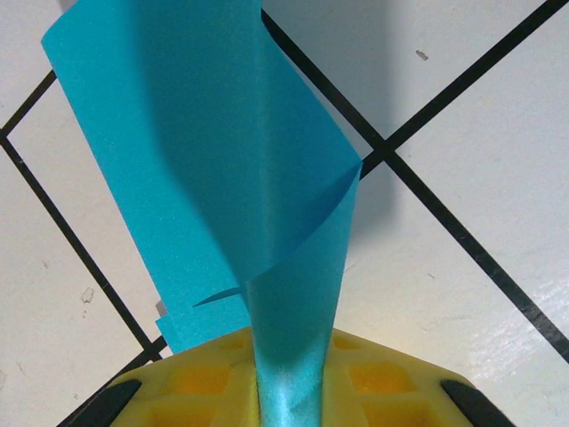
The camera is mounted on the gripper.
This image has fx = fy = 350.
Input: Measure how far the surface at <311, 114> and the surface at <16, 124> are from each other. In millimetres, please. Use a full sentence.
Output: The Euclidean distance from the surface at <311, 114> to the surface at <16, 124> measures 113 millimetres.
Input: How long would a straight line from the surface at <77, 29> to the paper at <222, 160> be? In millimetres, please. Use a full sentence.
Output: Measured point to point, the surface at <77, 29> and the paper at <222, 160> are 68 millimetres apart.
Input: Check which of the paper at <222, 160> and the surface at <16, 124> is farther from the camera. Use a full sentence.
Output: Ranking the paper at <222, 160> and the surface at <16, 124> by depth, the farther comes out as the surface at <16, 124>.
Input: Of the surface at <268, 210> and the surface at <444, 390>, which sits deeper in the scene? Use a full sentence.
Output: Measured from the camera, the farther of the surface at <268, 210> and the surface at <444, 390> is the surface at <268, 210>.
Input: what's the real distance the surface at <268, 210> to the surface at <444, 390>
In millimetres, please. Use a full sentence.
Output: A straight line from the surface at <268, 210> to the surface at <444, 390> would be 63 millimetres long.
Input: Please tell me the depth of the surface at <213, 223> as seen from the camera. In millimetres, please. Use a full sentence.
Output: The range from the camera to the surface at <213, 223> is 108 millimetres.
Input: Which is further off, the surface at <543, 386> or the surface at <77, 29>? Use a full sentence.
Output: Of the surface at <543, 386> and the surface at <77, 29>, the camera is farther from the surface at <77, 29>.
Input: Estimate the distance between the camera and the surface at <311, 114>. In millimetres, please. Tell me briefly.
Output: The depth of the surface at <311, 114> is 103 millimetres.
